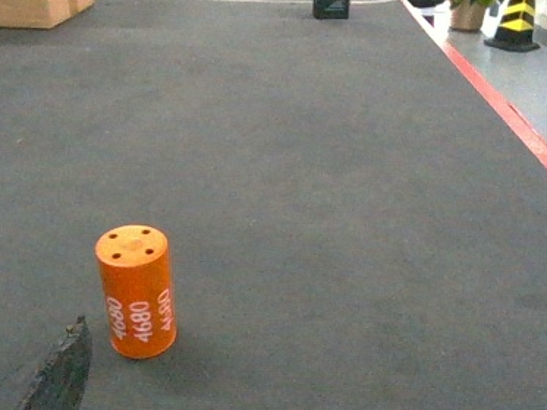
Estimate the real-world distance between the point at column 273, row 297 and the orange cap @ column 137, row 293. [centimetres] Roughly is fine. 13
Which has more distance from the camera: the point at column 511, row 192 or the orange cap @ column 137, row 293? point at column 511, row 192
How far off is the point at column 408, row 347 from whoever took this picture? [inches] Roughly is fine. 16
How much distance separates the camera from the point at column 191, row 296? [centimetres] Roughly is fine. 45
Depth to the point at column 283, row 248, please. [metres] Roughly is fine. 0.52
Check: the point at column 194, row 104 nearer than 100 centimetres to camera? yes
